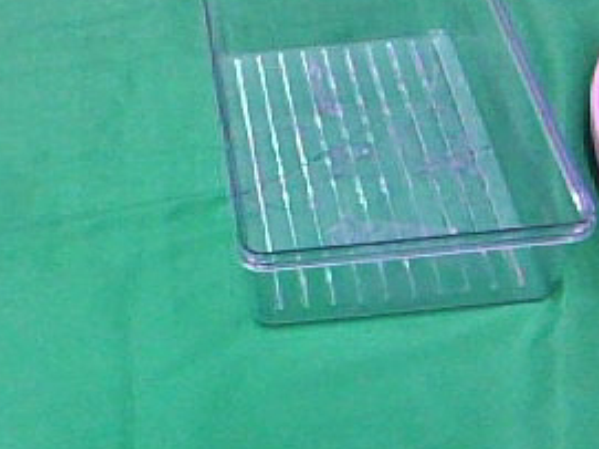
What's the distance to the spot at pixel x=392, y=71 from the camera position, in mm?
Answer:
547 mm
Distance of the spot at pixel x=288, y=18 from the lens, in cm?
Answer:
54.8 cm
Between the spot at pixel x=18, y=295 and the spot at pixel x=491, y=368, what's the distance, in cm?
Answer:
19.4 cm
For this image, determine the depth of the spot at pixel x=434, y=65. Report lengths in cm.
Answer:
55.0 cm
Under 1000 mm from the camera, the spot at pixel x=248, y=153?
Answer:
yep
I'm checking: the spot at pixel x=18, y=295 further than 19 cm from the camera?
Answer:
yep
